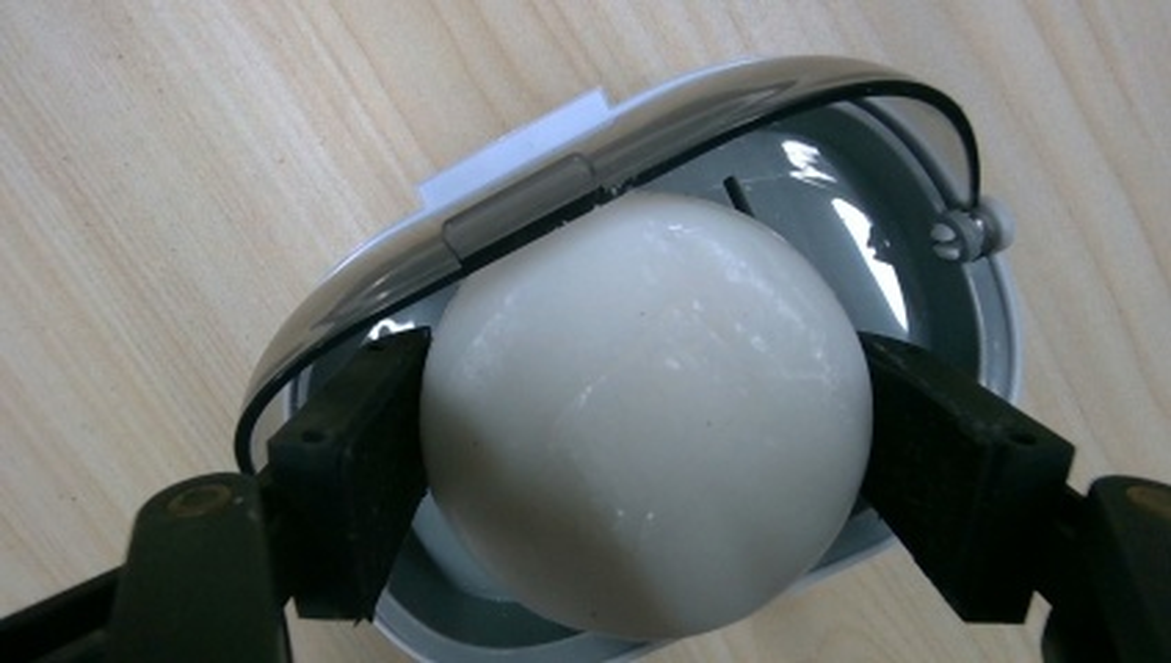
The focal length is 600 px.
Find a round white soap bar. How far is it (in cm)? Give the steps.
Position in the image: (647, 382)
Edges: (452, 525), (845, 322)
Size in pixels = sqrt((845 - 452)^2 + (525 - 322)^2) = 442 px
Physical size ≈ 6.1 cm
Depth = focal length * physical size / size in pixels = 600 * 6.1 / 442 = 8.3 cm
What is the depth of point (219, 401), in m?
0.152
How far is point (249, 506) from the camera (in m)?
0.062
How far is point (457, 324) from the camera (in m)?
0.081
